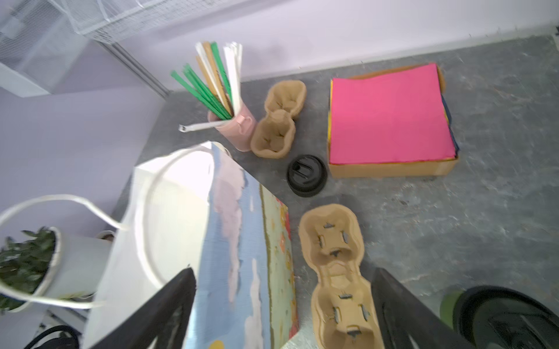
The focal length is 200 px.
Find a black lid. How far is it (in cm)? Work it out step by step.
Position in the image: (307, 175)
Endpoints: (307, 154), (307, 196)
Span in the image = 196 - 154 = 42 px
Actual span ~ 8.7 cm
Depth = focal length * actual span / span in the image = 200 * 8.7 / 42 = 41.4 cm
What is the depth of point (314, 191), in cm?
41.5
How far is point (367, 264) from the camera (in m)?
0.347
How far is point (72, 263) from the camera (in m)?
0.462
